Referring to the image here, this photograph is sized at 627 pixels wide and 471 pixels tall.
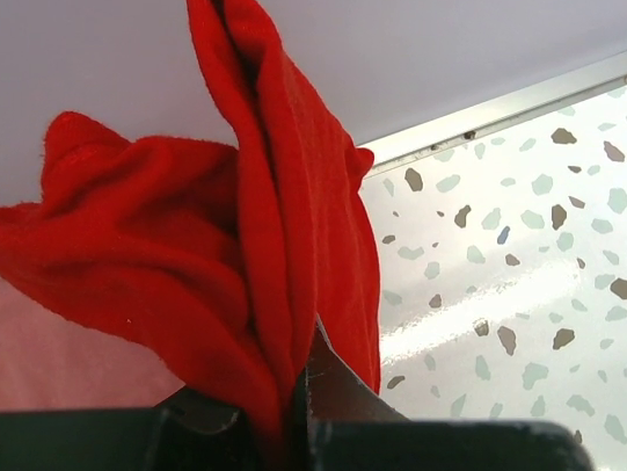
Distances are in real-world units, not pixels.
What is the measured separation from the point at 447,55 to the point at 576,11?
0.319 ft

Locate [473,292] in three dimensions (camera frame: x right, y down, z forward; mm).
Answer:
(119, 43, 334)

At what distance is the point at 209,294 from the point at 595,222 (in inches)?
13.99

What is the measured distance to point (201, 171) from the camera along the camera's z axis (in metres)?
0.084

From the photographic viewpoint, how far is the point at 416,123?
375mm

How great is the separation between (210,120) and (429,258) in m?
0.186

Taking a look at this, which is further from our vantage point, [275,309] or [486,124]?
[486,124]

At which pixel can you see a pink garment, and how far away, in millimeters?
[42, 357], 306 millimeters

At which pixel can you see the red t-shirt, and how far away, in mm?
(239, 253), 85 mm

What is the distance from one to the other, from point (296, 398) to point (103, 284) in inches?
1.53

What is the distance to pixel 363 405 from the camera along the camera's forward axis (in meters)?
0.075

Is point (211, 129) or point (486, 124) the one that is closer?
point (211, 129)

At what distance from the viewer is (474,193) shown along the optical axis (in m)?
0.355

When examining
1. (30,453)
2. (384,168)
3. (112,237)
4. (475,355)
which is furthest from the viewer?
(384,168)

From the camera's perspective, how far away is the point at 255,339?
0.084 metres

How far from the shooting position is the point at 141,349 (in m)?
0.304

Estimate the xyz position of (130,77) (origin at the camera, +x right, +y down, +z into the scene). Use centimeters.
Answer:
(-9.0, -7.8, 22.2)

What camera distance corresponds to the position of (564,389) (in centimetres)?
31.3

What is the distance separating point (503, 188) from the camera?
0.355 m
